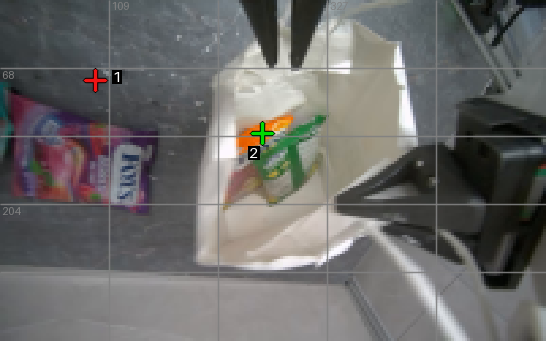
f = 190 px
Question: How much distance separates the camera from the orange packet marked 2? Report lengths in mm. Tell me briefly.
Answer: Looks like 254 millimetres.

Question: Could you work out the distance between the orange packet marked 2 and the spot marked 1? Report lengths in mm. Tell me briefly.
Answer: I get 227 millimetres.

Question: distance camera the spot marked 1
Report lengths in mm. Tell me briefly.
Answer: Maybe 249 millimetres.

